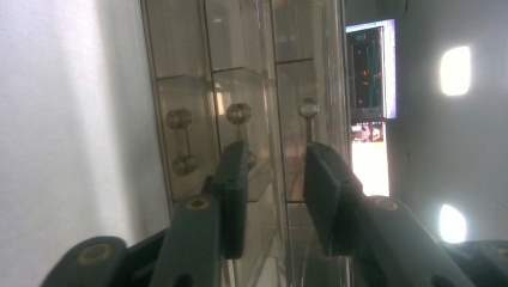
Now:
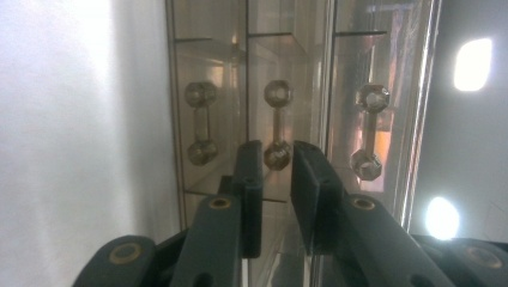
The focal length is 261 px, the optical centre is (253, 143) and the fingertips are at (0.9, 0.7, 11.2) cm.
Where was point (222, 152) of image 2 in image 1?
[200, 164]
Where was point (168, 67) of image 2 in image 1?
[152, 99]
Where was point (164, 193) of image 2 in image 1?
[156, 202]
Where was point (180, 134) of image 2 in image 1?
[166, 152]
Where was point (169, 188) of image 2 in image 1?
[160, 198]
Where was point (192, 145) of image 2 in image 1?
[175, 159]
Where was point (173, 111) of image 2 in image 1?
[159, 134]
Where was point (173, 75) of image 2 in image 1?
[157, 106]
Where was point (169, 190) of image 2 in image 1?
[160, 200]
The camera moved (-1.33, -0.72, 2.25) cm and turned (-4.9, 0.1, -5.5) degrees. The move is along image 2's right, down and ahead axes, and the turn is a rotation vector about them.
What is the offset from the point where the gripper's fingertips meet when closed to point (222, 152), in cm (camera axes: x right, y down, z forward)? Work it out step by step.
Same point in image 1: (200, 164)
Lens distortion: small
Without the rotation = (200, 164) rotated by (4.9, -0.1, 5.5) degrees = (199, 136)
Shift in x = 199 - 222 = -23 px
Pixels from centre = 199 - 253 = -54 px
Depth = (focal length · move right - pixels from centre · move ahead) / shift = (261 · (-1.33) - (-54) · 2.25) / (-23) = (-347.13 - (-121.5)) / (-23) = -225.63 / (-23) = 9.8 cm
Right of the camera = (x - centre x) · depth / focal length = (222 - 253) · 9.8 / 261 = -1.2 cm
Down from the camera = (y - centre y) · depth / focal length = (152 - 143) · 9.8 / 261 = 0.3 cm
Offset = (right, down, depth) - fingertips = (-1.2, 0.3, 9.8) - (0.9, 0.7, 11.2) = (-2.1, -0.4, -1.4) cm
If I closed now, would that point be between the fingertips? maybe
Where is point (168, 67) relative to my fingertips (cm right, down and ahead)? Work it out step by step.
Same point in image 1: (152, 99)
Lens distortion: small
Without the rotation = (152, 99) rotated by (4.9, -0.1, 5.5) degrees = (155, 66)
Shift in x = 155 - 168 = -13 px
Pixels from centre = 155 - 253 = -98 px
Depth = (focal length · move right - pixels from centre · move ahead) / shift = (261 · (-1.33) - (-98) · 2.25) / (-13) = (-347.13 - (-220.5)) / (-13) = -126.63 / (-13) = 9.7 cm
Right of the camera = (x - centre x) · depth / focal length = (168 - 253) · 9.7 / 261 = -3.2 cm
Down from the camera = (y - centre y) · depth / focal length = (67 - 143) · 9.7 / 261 = -2.8 cm
Offset = (right, down, depth) - fingertips = (-3.2, -2.8, 9.7) - (0.9, 0.7, 11.2) = (-4.1, -3.5, -1.5) cm
If I closed now, would that point be between the fingertips? no
